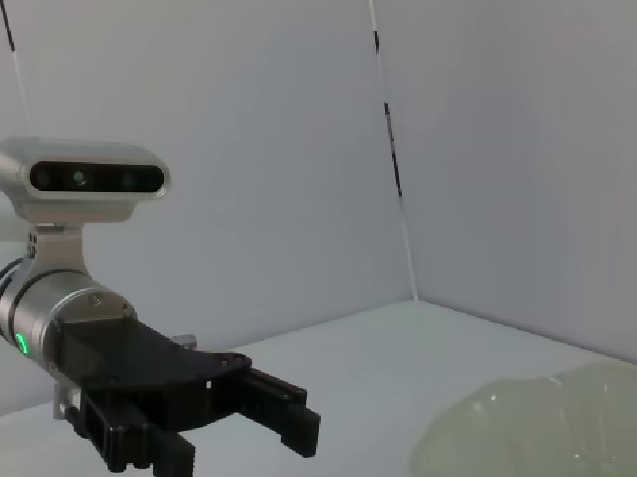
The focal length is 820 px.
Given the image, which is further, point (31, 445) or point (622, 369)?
point (31, 445)

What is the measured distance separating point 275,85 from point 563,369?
1.444 ft

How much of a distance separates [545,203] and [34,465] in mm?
506

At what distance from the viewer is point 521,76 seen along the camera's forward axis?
2.469 ft

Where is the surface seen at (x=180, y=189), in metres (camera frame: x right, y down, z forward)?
(-0.152, -0.054, 0.897)

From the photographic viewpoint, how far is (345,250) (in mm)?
984

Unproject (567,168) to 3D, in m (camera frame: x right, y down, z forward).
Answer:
(0.215, -0.060, 0.725)

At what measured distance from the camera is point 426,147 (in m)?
0.924

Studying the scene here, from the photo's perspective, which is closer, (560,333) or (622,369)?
(622,369)

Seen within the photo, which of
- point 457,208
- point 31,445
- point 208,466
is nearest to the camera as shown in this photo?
point 208,466

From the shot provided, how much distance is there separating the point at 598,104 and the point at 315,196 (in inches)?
14.55

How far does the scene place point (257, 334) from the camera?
0.953 m

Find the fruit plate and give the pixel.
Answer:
(545, 453)

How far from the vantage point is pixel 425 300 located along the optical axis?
3.310ft

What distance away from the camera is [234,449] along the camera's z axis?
652 mm

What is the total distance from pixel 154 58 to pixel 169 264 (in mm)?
221

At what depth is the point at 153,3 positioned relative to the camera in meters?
0.865

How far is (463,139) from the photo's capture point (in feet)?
2.813
